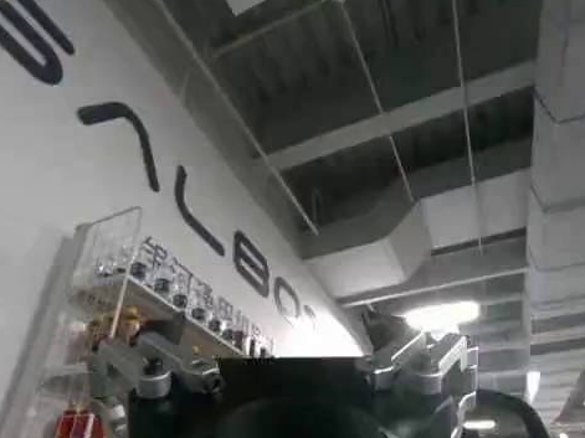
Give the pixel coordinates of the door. This image doesn't seem to have a door in it.
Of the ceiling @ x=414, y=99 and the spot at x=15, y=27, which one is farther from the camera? I think the ceiling @ x=414, y=99.
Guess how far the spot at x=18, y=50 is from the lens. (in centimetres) That's 46.6 cm.
